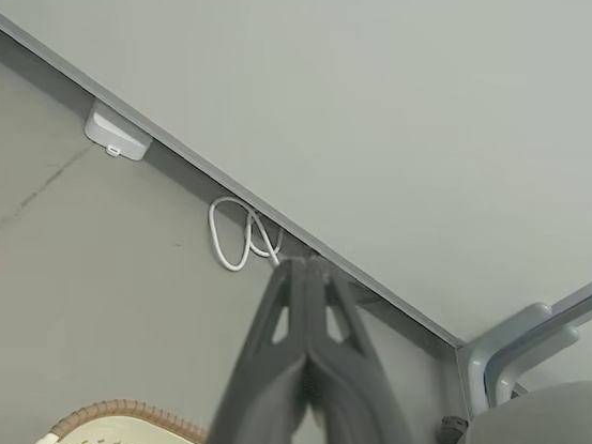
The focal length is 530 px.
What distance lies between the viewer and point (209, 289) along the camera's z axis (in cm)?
73.8

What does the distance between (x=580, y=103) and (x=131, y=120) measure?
2.009 feet

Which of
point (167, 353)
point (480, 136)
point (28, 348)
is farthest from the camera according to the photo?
point (480, 136)

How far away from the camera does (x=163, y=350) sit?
630mm

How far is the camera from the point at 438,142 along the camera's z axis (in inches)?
27.99

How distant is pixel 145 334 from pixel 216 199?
0.969ft

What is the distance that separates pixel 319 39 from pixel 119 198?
1.143ft

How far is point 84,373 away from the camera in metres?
0.553

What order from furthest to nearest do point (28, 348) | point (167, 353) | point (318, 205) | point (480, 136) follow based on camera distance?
point (318, 205), point (480, 136), point (167, 353), point (28, 348)

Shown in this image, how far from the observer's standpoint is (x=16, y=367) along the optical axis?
517mm

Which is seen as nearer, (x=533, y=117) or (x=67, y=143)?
(x=533, y=117)

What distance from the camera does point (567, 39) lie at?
1.994 ft

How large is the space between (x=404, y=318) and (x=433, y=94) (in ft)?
1.601

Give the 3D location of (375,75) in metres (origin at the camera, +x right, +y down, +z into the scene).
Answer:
(0.103, -0.188, 0.672)

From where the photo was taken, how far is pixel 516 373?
0.932 meters

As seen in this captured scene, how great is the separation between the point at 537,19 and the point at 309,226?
1.393 feet

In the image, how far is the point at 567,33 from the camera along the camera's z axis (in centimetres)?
60.4

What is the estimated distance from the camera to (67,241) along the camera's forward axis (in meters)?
0.644

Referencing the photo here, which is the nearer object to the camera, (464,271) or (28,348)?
(28,348)

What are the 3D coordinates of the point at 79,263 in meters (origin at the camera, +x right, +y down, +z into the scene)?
(-0.258, 0.051, 0.634)

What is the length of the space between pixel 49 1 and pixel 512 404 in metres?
0.805

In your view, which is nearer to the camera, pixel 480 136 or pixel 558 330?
pixel 480 136

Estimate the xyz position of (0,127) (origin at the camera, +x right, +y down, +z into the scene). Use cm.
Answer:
(-38.0, -12.1, 68.8)
